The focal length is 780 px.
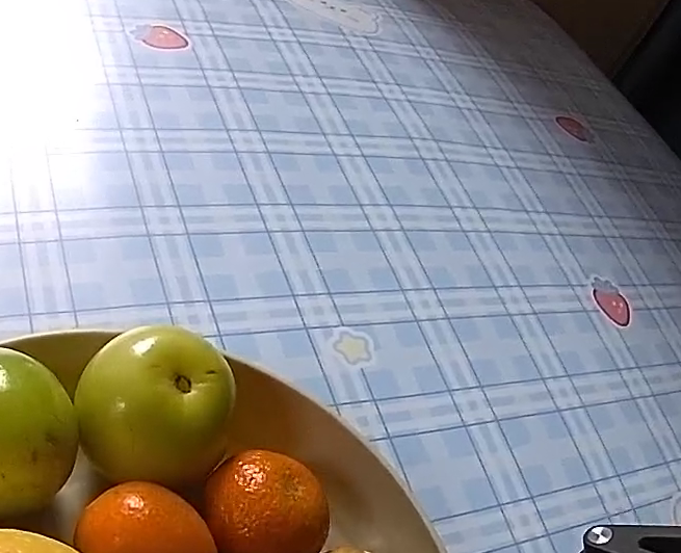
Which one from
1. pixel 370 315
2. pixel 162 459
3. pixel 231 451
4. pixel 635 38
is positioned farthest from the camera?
pixel 635 38

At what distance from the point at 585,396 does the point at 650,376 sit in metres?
0.051

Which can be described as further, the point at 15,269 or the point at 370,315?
the point at 370,315

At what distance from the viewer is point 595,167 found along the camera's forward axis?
18.20 inches

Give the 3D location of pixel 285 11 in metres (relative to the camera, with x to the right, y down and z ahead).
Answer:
(-0.031, -0.162, 0.451)

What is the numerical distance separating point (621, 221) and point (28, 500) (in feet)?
1.182

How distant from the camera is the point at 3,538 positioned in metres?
0.146

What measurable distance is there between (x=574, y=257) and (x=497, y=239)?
4.7cm

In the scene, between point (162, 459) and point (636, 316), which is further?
point (636, 316)

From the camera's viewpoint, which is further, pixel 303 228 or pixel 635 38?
pixel 635 38

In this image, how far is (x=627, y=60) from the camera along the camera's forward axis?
686mm

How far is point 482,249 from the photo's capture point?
0.357 meters

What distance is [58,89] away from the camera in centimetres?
33.4

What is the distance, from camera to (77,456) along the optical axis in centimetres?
19.3

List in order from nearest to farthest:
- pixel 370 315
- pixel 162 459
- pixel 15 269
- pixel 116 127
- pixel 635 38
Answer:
pixel 162 459
pixel 15 269
pixel 370 315
pixel 116 127
pixel 635 38

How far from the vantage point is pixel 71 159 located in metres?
0.306

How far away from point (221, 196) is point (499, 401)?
14.0 cm

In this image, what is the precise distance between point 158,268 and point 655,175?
0.359 m

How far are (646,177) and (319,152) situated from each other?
0.807ft

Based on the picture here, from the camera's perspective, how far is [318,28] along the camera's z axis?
1.477 feet

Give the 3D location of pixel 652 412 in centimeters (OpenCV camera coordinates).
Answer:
(14.4, 5.7, 33.0)

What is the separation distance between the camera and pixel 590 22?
0.664 meters

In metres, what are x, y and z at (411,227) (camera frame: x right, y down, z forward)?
(0.032, -0.023, 0.348)
